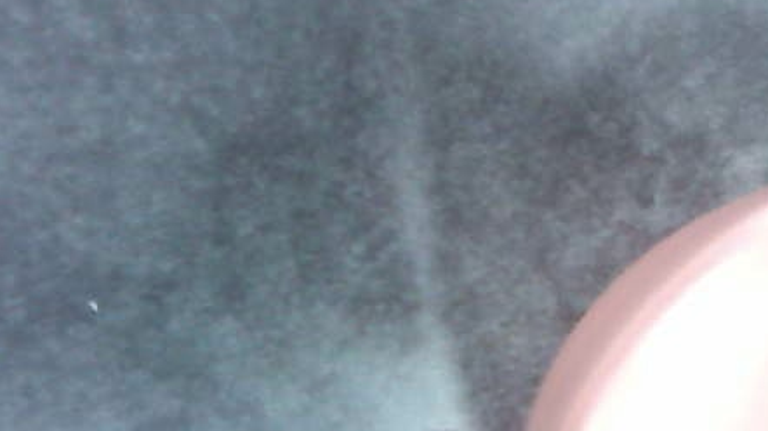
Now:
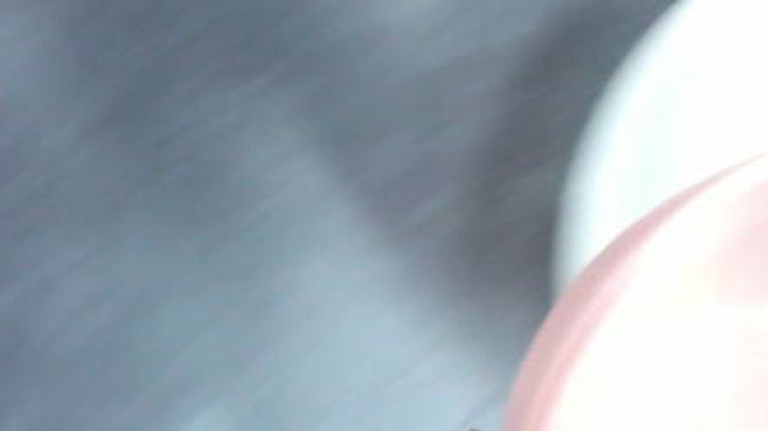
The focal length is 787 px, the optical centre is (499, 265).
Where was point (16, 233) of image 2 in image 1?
out of view
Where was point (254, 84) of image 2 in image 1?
out of view
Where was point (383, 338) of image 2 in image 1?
out of view
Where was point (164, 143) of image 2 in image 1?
out of view
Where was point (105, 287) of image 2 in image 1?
out of view
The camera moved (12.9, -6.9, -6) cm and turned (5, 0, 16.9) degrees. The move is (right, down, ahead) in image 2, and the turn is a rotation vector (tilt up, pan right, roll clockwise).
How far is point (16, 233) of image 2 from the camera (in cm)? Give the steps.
Same point in image 1: out of view, so can't triangulate
Estimated depth ≈ 21.1 cm
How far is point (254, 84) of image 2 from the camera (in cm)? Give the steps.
Same point in image 1: out of view, so can't triangulate
Estimated depth ≈ 22.3 cm
